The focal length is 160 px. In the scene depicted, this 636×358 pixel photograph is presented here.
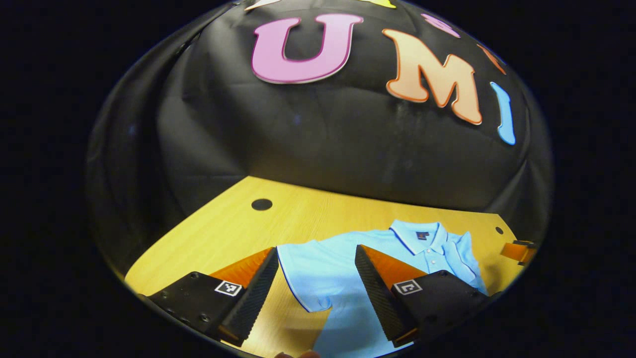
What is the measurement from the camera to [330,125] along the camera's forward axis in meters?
0.334

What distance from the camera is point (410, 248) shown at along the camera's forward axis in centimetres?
24.5

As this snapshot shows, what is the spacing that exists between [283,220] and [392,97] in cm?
38.7

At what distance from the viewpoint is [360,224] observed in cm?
32.0

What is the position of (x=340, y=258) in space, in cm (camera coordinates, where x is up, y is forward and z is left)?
(-13.9, 22.6, -3.6)

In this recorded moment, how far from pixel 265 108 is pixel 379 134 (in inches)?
10.96

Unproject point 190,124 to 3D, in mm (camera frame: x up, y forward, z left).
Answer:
(212, 356, 413)

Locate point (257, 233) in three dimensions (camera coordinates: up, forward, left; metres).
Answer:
(-0.110, 0.270, 0.113)

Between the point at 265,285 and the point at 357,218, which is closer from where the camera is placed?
the point at 265,285

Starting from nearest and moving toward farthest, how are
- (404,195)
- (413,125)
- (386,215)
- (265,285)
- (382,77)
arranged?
1. (265,285)
2. (382,77)
3. (413,125)
4. (386,215)
5. (404,195)

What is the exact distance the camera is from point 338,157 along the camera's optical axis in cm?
37.3

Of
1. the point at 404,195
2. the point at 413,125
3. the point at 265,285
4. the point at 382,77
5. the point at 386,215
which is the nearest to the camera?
the point at 265,285

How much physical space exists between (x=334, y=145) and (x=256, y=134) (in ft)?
0.657

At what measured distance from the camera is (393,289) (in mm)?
63

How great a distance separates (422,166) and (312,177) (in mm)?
295

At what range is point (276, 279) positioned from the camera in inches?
7.29

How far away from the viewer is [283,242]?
0.259 meters

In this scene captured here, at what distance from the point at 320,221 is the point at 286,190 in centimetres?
15.2

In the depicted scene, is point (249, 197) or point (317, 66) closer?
point (317, 66)

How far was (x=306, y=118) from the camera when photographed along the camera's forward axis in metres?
0.333

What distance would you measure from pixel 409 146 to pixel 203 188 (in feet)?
2.118

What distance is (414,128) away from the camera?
303 millimetres

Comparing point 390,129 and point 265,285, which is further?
point 390,129
